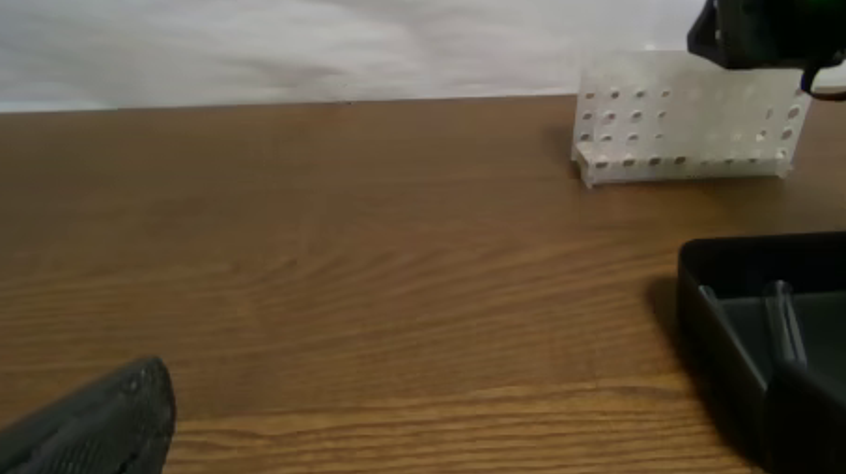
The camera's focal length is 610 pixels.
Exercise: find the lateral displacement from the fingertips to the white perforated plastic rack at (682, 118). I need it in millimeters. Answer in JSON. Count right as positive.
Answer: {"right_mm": 160}
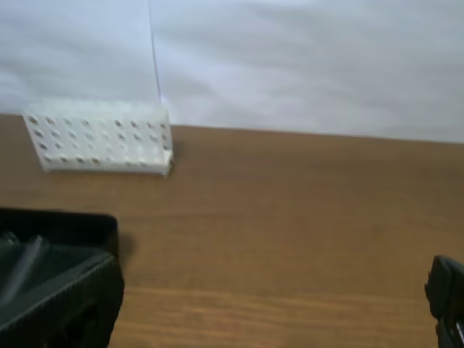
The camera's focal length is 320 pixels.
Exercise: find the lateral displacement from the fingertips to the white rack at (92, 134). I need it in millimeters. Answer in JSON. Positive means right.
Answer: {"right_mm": -273}
